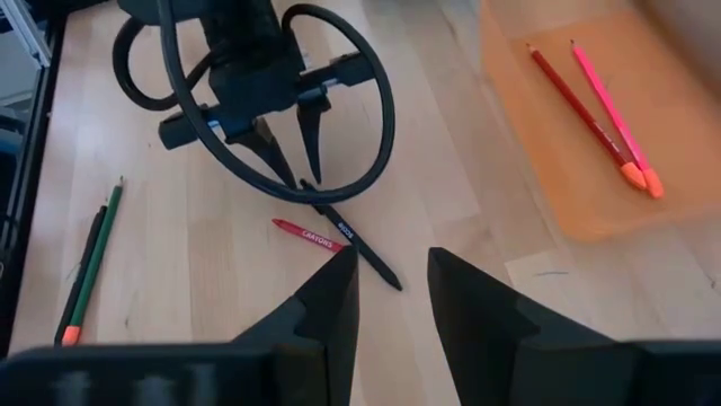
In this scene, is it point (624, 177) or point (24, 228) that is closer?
point (624, 177)

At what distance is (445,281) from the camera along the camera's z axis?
8.8 cm

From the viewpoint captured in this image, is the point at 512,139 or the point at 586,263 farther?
the point at 512,139

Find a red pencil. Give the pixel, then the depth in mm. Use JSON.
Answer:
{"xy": [575, 96], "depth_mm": 363}

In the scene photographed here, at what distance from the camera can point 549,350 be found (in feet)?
0.17

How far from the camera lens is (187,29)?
1.634ft

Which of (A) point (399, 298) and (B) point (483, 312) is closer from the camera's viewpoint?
(B) point (483, 312)

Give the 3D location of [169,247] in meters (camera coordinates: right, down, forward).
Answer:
(-0.192, 0.048, 0.367)

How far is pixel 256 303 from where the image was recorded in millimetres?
330

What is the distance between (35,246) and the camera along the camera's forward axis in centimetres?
39.3

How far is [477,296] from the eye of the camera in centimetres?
7.4

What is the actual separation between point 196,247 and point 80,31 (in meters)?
0.43

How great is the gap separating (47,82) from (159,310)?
389 mm

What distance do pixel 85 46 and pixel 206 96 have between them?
24.3 cm

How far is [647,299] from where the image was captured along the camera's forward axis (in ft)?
0.93

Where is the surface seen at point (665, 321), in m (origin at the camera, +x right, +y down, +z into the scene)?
(0.231, 0.092, 0.274)

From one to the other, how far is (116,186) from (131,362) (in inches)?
17.57

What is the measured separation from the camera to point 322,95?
0.29 m
